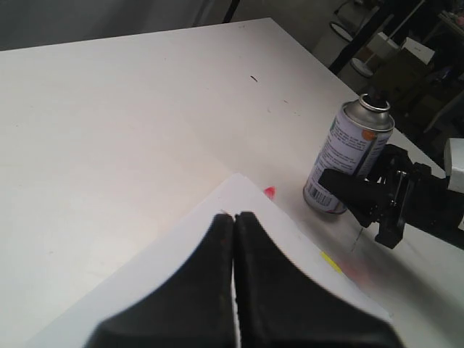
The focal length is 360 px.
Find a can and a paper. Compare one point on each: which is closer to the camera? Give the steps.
Can: pixel (348, 156), depth ≈ 37.2 cm
Paper: pixel (130, 290), depth ≈ 27.5 cm
Comparison: 27.5 < 37.2
Answer: paper
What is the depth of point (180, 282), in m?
0.074
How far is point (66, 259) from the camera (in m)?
0.268
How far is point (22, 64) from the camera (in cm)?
37.6
